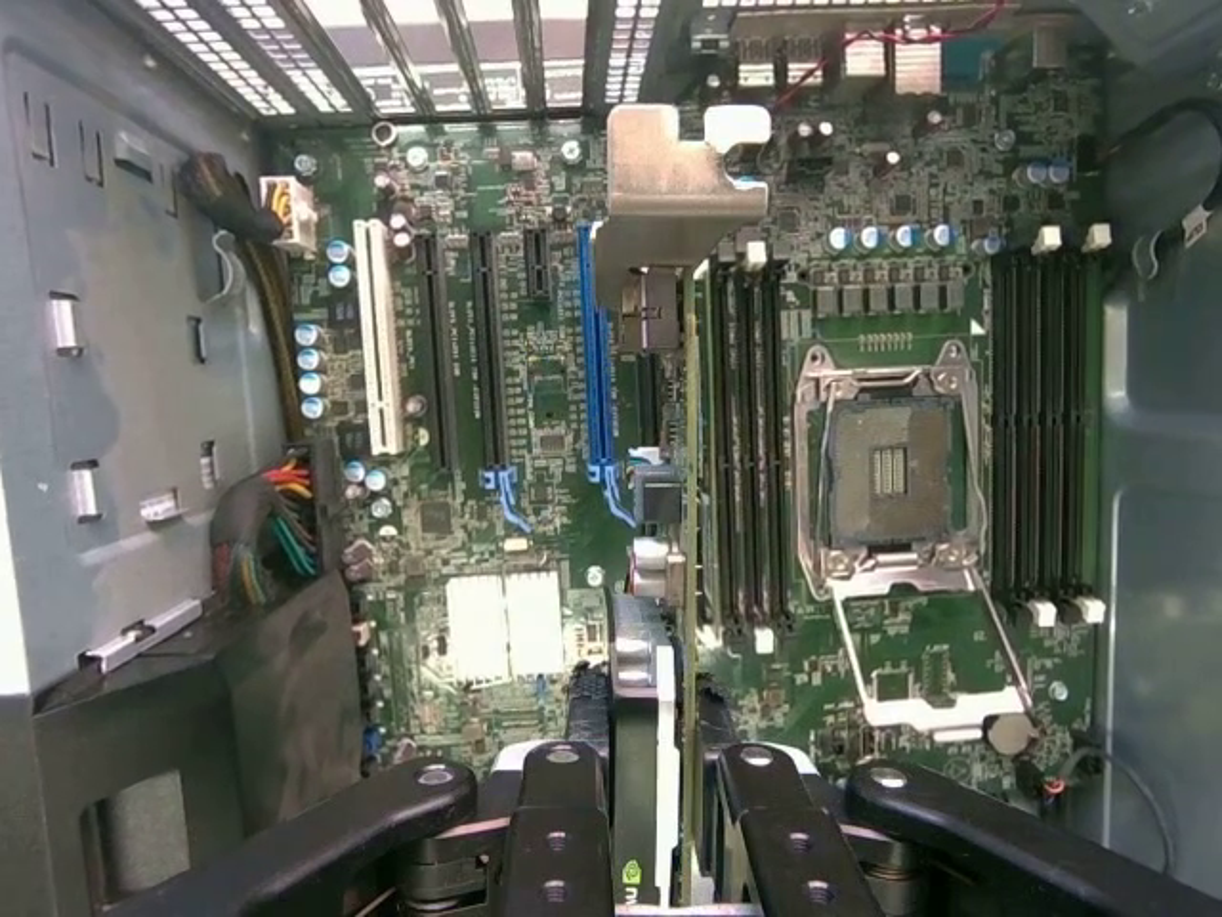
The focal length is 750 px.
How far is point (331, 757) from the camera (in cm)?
24.9
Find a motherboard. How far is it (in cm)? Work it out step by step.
Location: (902, 333)
Endpoints: (346, 489), (1097, 415)
Size in the image = sqrt((1097 - 346)**2 + (489 - 415)**2) = 755 px
Actual size ~ 30.3 cm
Distance from the camera = focal length * actual size / size in the image = 750 * 30.3 / 755 = 30.1 cm
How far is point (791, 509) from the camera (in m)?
0.303
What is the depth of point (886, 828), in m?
0.094
